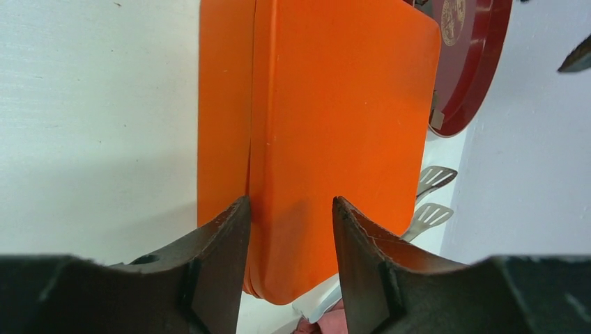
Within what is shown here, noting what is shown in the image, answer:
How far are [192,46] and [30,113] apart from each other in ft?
0.269

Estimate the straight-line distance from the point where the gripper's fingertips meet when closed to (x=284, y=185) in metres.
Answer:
0.009

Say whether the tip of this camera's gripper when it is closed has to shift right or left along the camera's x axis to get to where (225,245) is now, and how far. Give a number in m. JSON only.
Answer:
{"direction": "left", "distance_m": 0.019}

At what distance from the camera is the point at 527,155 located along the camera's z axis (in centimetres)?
48.8

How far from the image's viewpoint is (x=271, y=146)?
0.141 m

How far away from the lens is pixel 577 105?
1.443 feet

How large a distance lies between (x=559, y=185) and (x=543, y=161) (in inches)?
1.69

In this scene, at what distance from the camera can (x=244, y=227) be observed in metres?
0.124

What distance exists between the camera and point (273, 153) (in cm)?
14.3

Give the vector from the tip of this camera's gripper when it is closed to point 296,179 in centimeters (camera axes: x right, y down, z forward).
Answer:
(0.3, -1.1, 0.8)

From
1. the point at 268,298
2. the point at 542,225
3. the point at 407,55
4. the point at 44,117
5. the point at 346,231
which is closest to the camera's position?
the point at 346,231

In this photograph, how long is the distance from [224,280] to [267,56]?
3.71 inches

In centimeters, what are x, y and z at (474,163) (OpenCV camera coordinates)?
(32.9, -0.9, 54.5)

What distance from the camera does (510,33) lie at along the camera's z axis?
1.587ft

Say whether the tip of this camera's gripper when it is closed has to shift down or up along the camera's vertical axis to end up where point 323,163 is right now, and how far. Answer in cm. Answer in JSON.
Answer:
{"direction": "up", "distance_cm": 2.0}

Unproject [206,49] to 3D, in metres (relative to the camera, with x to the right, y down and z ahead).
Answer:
(-0.048, -0.065, 0.165)

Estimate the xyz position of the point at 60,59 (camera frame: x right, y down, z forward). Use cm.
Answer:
(-10.3, -4.8, 13.2)

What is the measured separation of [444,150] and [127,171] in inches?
17.49

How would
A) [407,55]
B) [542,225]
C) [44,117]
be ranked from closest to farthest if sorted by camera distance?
[44,117] → [407,55] → [542,225]

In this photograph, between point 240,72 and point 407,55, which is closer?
point 240,72

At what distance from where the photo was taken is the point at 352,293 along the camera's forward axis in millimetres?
96

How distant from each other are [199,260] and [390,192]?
194 mm

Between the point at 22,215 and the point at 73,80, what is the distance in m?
0.065

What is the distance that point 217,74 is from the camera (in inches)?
6.30

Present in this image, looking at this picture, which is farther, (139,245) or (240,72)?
(139,245)

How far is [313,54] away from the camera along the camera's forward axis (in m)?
0.150
